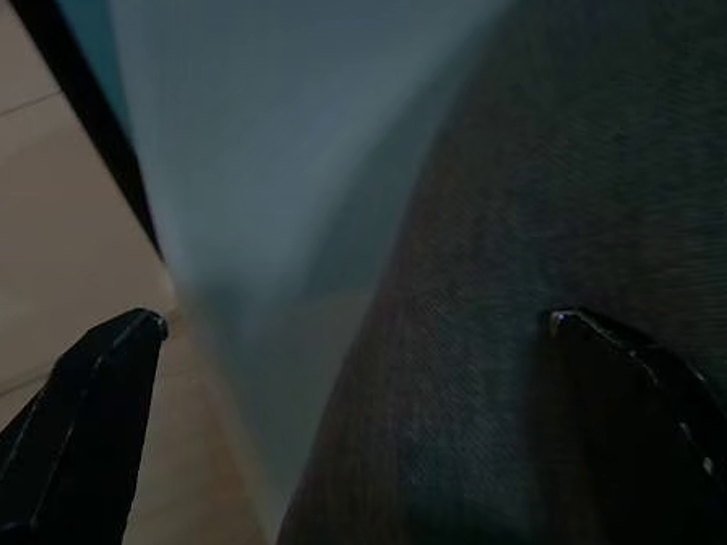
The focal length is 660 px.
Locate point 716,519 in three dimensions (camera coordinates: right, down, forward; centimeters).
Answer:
(3.7, 2.6, 7.3)

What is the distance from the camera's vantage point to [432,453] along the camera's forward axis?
12.1 cm

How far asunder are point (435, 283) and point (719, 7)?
0.063 m

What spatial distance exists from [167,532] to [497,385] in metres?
0.749

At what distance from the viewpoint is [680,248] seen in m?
0.099

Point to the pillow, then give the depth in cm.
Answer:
[568, 166], 11.3 cm

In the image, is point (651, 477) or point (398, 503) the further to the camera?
point (398, 503)

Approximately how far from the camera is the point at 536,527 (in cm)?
11.2

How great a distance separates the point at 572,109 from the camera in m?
0.114

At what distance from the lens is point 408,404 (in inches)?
4.87

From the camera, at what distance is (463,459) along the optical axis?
0.391 ft

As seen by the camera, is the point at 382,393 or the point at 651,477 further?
the point at 382,393

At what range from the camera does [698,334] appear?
0.313 ft

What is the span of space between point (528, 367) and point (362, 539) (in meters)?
0.045

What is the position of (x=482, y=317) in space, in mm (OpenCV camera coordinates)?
(21, 8, 119)

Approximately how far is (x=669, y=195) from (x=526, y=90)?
3.3 centimetres

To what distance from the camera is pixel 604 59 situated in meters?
0.113
